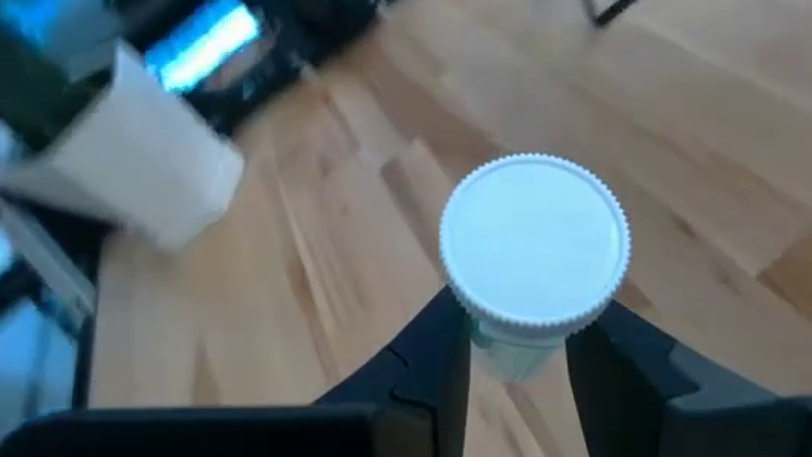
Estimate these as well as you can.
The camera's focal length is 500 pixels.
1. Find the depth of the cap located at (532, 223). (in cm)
About 6.8 cm.
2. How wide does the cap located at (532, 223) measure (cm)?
About 2.5 cm.
